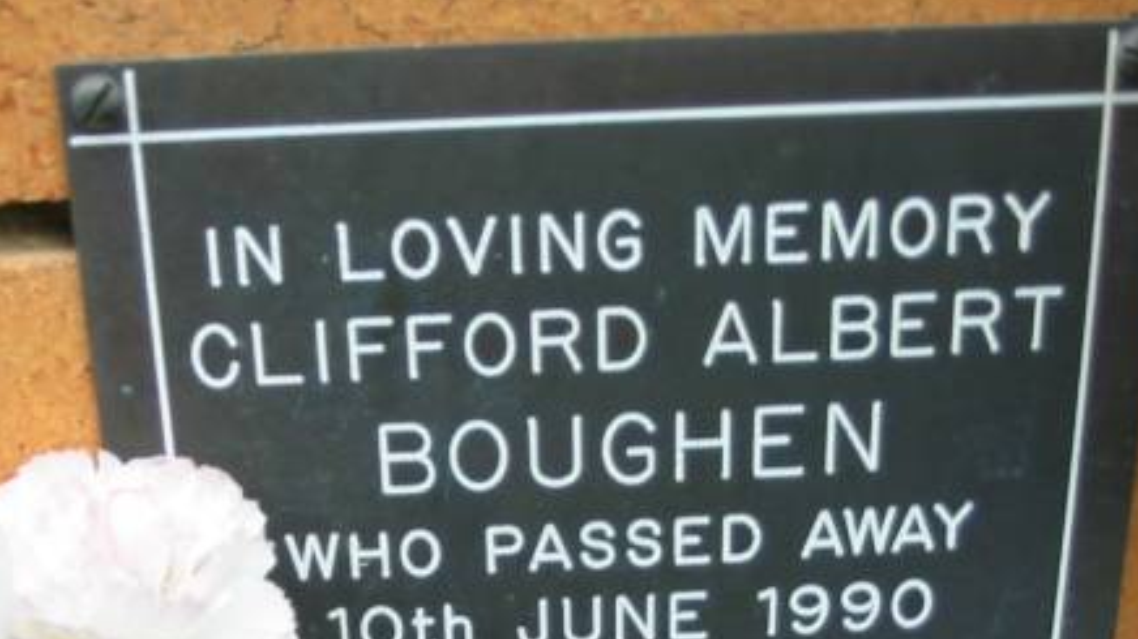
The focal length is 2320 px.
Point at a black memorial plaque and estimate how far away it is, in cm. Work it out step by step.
Location: (648, 421)
Edges: (100, 382), (1134, 452)
Size in pixels = √((1134 − 100)² + (452 − 382)²) = 1036 px
Actual size ≈ 19.4 cm
Distance from the camera = focal length × actual size / size in pixels = 2320 × 19.4 / 1036 = 43.4 cm
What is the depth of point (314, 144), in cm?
41.7
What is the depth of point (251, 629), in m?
0.388
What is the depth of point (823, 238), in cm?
42.5
